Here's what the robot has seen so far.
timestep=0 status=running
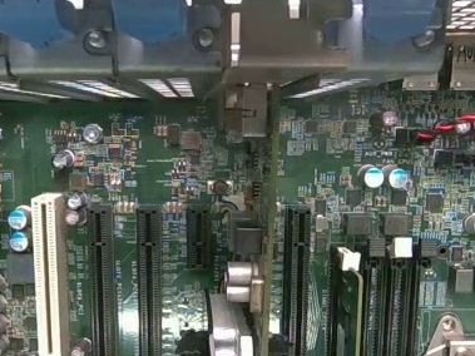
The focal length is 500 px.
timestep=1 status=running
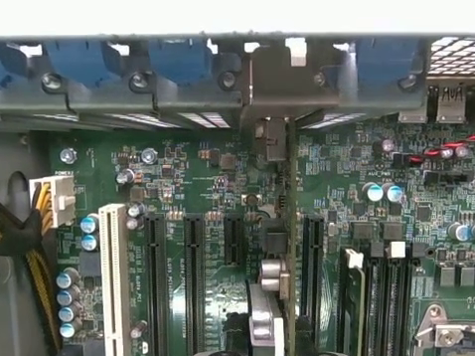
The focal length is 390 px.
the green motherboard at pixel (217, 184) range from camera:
20.3 cm
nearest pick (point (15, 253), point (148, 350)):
point (15, 253)
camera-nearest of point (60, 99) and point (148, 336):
point (60, 99)
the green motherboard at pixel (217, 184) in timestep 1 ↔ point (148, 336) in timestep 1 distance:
9.1 cm
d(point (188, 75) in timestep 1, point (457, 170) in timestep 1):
17.0 cm
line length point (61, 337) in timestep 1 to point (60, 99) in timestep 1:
16.7 cm
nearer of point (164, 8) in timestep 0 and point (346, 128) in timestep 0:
point (164, 8) in timestep 0
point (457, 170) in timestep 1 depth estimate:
19.9 cm
